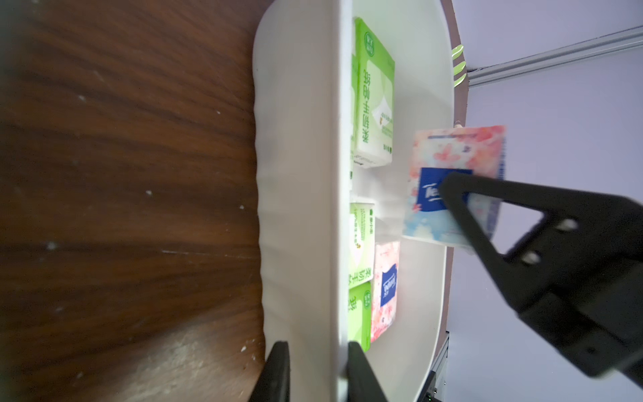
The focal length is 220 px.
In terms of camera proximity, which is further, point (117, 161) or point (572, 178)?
point (572, 178)

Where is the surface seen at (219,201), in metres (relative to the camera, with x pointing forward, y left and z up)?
(0.107, 0.048, 0.006)

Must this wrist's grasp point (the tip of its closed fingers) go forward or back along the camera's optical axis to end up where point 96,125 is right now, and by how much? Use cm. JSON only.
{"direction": "back", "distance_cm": 2.1}

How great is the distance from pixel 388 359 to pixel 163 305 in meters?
0.18

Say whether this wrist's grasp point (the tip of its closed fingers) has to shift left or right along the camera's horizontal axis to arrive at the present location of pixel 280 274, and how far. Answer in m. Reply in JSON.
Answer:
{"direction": "left", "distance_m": 0.020}

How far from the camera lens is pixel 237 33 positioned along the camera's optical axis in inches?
4.27

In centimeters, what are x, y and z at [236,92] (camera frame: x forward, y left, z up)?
(11.0, 4.2, 5.6)

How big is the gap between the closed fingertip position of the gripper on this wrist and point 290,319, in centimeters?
1.7

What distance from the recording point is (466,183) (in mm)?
144

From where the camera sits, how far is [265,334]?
5.09 inches

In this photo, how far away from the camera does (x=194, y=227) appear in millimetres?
99

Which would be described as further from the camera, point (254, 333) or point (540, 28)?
point (540, 28)

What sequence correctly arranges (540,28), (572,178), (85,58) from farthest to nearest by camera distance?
(572,178) > (540,28) > (85,58)

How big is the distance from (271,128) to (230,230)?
51mm

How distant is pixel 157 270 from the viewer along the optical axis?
90mm

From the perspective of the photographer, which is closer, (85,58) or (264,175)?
(85,58)

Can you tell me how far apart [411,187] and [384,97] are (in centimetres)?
6.5

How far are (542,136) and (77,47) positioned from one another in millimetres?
847

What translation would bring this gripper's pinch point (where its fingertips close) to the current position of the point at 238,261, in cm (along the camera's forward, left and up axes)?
(2.2, 4.3, 2.7)

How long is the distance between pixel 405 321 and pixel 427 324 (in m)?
0.02

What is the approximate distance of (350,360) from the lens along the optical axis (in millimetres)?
80

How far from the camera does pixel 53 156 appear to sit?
67 millimetres

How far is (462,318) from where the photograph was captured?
0.66 metres

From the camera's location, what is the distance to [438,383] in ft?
2.07

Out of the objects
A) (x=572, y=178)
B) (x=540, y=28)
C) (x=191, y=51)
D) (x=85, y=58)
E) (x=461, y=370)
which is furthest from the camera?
(x=461, y=370)

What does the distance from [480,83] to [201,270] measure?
855 mm

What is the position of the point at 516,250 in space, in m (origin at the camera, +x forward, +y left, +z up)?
(0.128, -0.111, -0.019)
